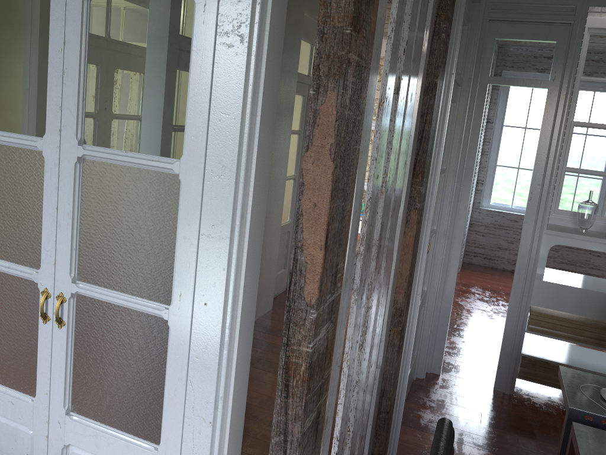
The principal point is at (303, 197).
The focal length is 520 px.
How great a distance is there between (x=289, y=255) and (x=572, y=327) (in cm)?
269

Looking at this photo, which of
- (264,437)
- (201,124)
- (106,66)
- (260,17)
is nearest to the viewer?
(260,17)

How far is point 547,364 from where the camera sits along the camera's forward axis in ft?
11.9

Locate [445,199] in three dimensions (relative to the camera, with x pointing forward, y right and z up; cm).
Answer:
(362, 98, -1)

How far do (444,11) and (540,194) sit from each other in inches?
74.3

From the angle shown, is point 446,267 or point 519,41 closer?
point 519,41

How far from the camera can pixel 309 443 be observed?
1168 mm

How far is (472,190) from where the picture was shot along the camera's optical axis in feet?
21.7

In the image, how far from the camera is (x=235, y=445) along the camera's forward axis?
1573 mm

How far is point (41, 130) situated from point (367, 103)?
3.38ft

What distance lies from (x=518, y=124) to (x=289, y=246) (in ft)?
12.7

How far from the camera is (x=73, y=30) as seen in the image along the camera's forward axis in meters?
1.54

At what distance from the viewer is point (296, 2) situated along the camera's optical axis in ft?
13.9

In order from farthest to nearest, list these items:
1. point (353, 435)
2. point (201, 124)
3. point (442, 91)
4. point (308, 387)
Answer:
1. point (442, 91)
2. point (353, 435)
3. point (201, 124)
4. point (308, 387)

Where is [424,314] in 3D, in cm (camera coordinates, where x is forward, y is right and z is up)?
(371, 86, -82)

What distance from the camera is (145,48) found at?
1473 millimetres

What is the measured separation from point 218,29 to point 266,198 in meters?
0.47

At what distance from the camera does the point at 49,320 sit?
5.56ft

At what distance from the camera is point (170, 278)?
152cm

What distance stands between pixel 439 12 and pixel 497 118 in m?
5.52

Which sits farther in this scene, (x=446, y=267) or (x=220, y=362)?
(x=446, y=267)

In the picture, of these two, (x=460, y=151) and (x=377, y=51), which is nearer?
(x=377, y=51)

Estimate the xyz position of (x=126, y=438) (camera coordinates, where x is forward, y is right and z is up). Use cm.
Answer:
(164, -55, -75)
